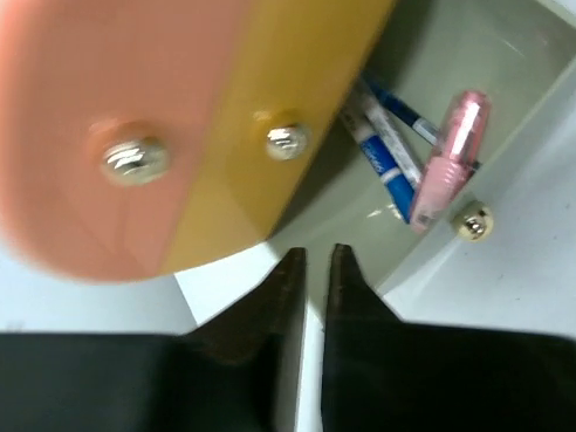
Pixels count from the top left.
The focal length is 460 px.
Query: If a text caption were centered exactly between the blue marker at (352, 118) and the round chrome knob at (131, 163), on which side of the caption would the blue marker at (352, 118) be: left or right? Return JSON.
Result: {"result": "right"}
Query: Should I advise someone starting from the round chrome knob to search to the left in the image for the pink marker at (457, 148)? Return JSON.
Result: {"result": "no"}
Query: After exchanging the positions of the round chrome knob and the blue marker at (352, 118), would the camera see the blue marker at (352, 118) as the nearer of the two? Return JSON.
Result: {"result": "yes"}
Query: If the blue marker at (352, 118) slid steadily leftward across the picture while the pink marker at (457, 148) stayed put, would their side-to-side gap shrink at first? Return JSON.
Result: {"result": "no"}
